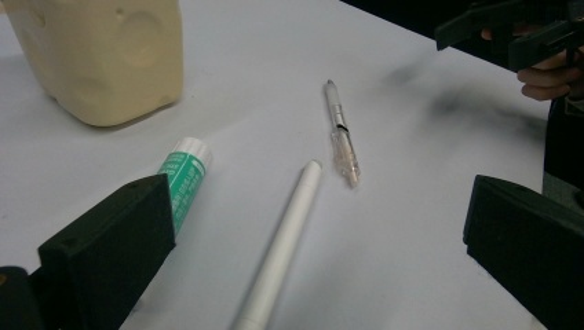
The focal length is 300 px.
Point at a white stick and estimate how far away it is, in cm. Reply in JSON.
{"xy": [256, 311], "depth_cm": 14.2}
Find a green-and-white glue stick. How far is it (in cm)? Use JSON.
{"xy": [185, 167], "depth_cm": 17.4}
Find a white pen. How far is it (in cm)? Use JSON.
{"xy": [346, 158], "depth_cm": 23.6}
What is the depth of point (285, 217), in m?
0.184
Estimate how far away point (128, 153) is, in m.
0.206
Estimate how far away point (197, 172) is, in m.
0.179
